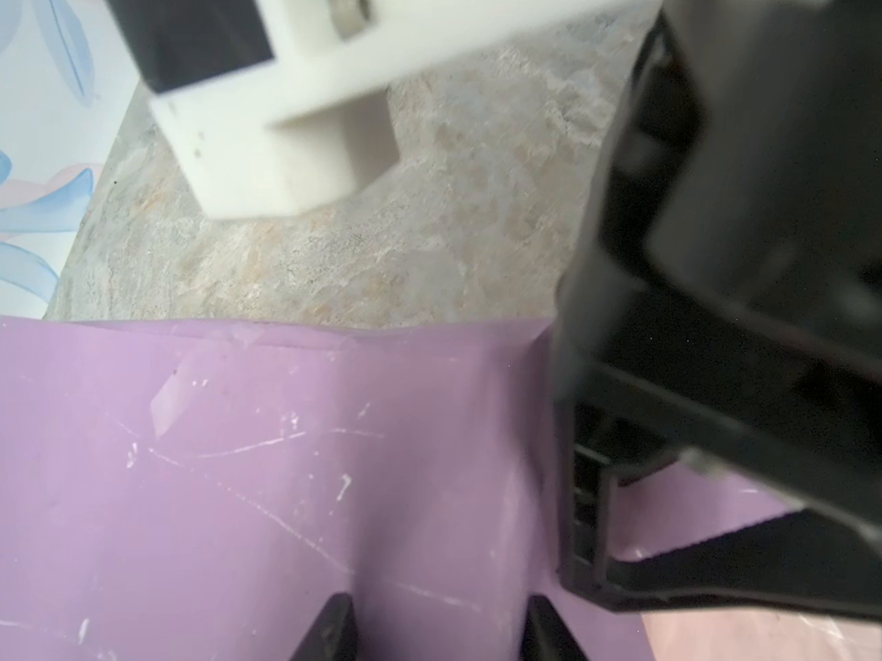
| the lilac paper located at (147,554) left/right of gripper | Left. |
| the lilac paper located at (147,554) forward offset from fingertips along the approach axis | 3 centimeters. |
